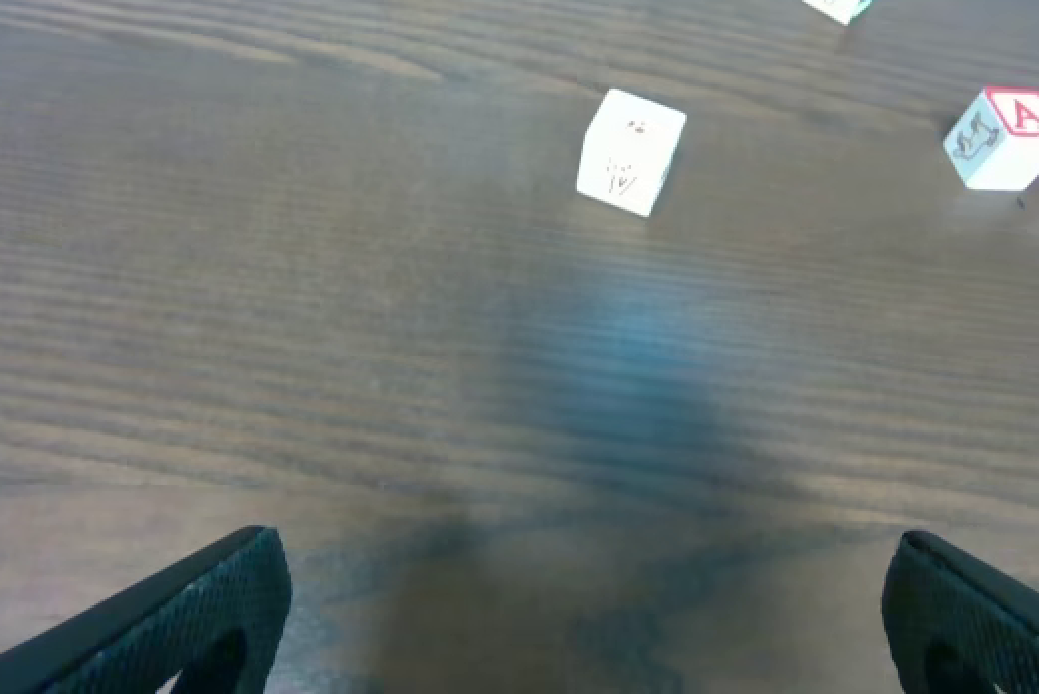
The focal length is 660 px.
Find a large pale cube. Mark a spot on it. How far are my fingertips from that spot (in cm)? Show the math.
Where the fingertips would meet: at (576, 564), depth ≈ 9.5 cm
Large pale cube: at (1007, 137), depth ≈ 26.4 cm
Ahead = object depth − fingertip depth = 26.4 − 9.5 = 16.9 cm
Right of the fingertips ≈ 17.4 cm
Down from the fingertips ≈ -11.3 cm
Distance = √(ahead² + right² + down²) = √(16.9² + 17.4² + (-11.3)²) = 26.8 cm
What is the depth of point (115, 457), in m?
0.181
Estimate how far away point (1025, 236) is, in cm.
27.4
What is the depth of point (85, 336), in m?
0.198
